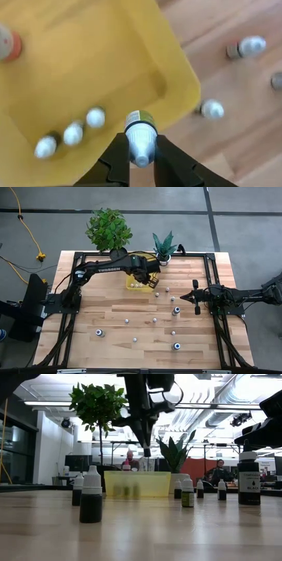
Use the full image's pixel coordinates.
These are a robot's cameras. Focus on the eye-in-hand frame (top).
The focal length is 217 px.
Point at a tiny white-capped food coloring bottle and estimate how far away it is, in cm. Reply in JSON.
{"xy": [140, 140], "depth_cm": 9.6}
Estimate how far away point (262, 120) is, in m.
0.259
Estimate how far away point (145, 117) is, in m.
0.113
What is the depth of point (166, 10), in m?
0.234
